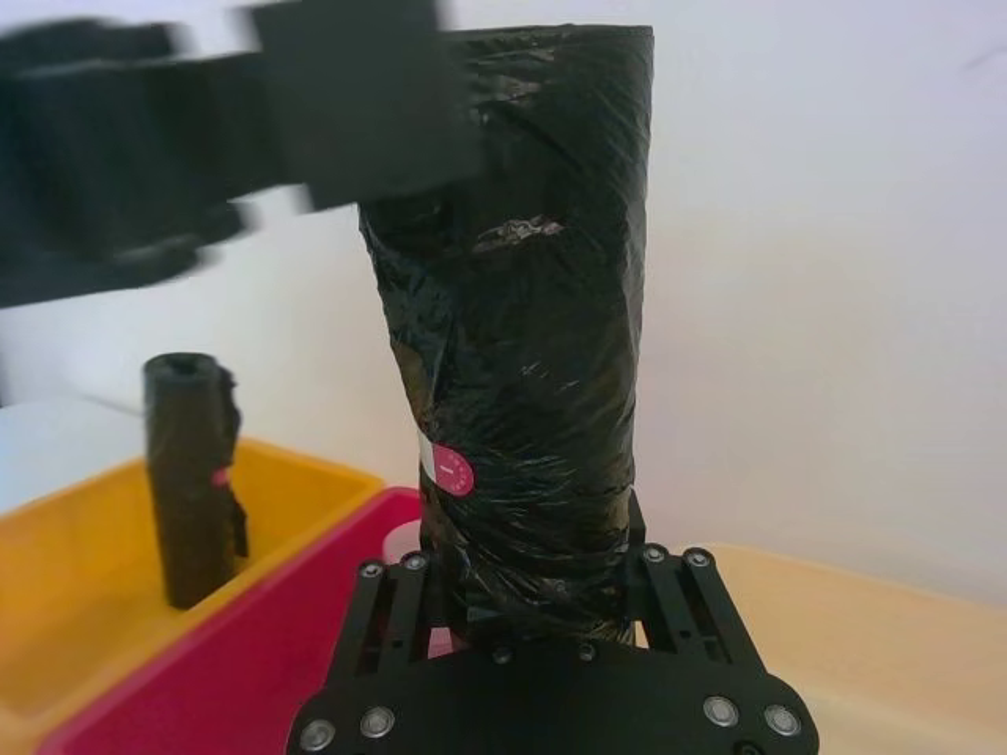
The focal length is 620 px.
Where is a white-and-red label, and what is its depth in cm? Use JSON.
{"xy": [450, 466], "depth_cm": 12.1}
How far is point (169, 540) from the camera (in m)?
0.382
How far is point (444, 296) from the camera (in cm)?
10.2
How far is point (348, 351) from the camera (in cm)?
53.4
